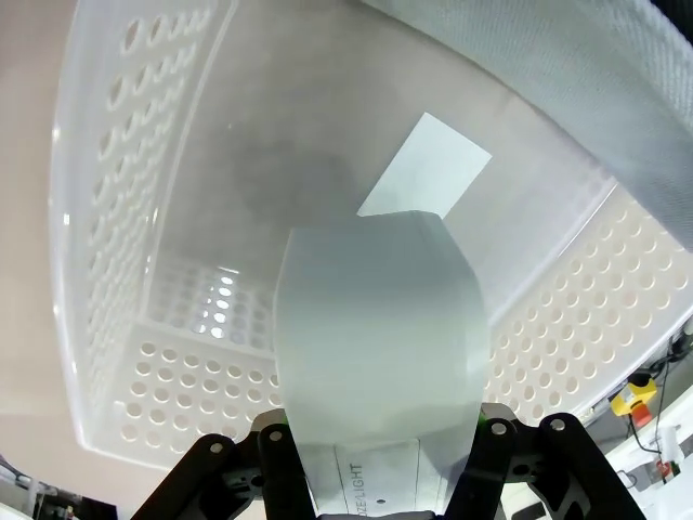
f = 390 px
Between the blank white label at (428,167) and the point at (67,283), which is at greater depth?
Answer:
The blank white label at (428,167)
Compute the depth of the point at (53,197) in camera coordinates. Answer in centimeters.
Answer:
6.4 centimeters
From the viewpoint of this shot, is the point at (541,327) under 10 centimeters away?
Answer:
No
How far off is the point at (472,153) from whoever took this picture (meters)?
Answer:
0.146 meters
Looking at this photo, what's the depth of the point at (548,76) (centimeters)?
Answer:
11.0 centimeters
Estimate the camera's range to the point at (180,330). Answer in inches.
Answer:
7.6 inches
